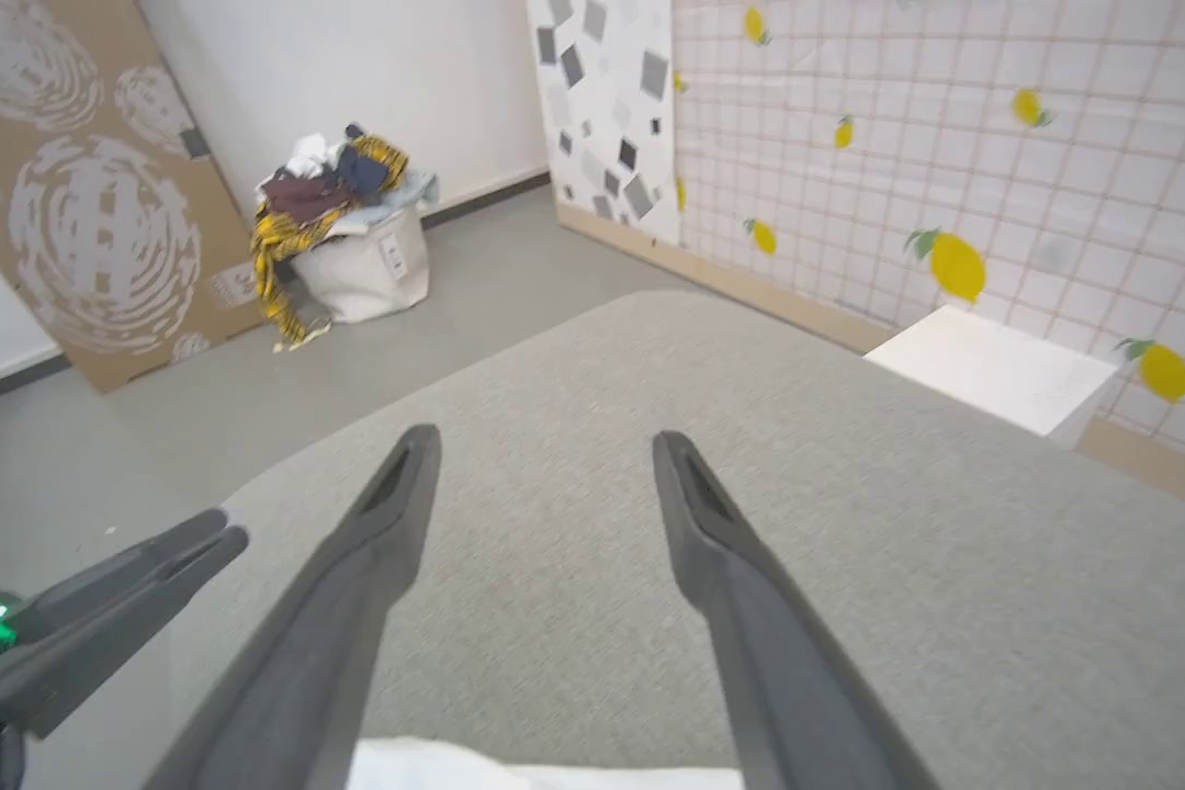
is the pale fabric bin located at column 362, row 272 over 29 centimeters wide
no
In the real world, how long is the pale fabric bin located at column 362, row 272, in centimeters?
Roughly 32.5 centimeters.
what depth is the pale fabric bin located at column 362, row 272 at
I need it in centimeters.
137.1 centimeters or so.
